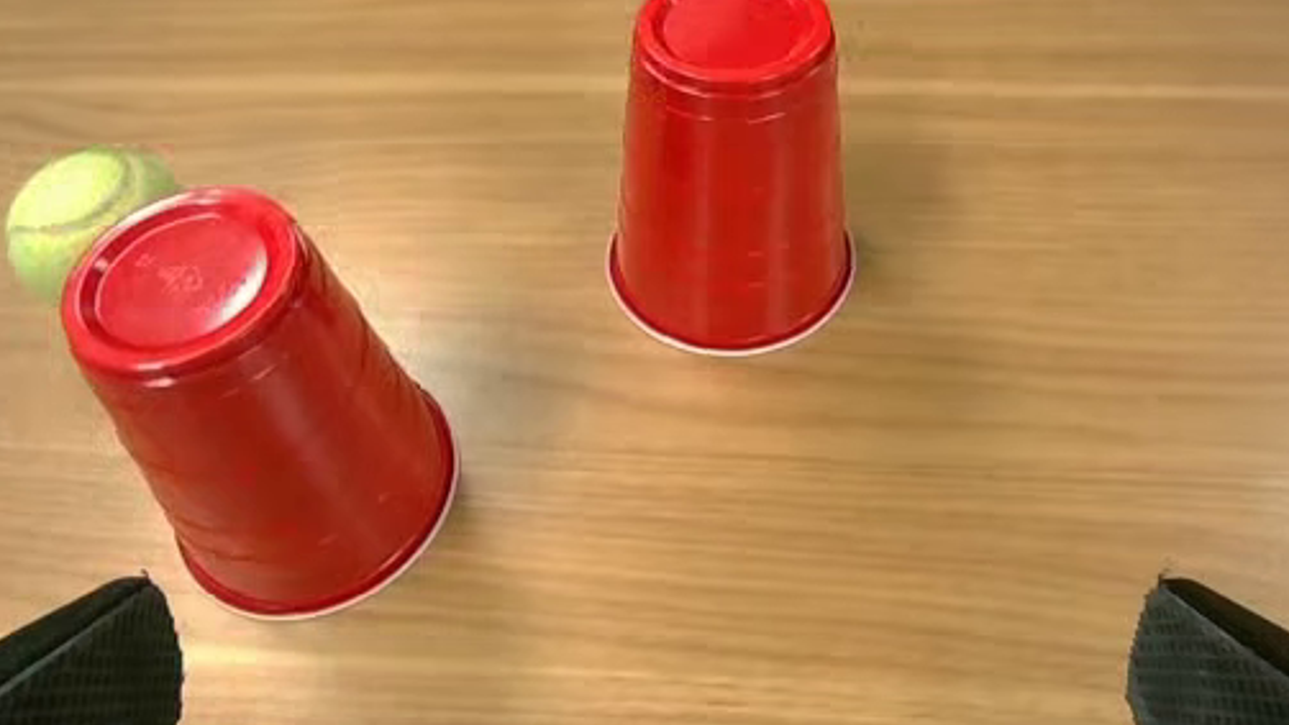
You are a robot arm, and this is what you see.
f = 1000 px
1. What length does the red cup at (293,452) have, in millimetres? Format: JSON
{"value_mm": 137}
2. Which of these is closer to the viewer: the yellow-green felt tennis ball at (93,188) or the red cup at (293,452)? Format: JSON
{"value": "red cup"}
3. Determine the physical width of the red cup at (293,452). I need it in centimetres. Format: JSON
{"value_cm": 7.1}
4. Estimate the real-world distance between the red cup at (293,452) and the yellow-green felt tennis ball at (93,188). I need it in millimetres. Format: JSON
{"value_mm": 153}
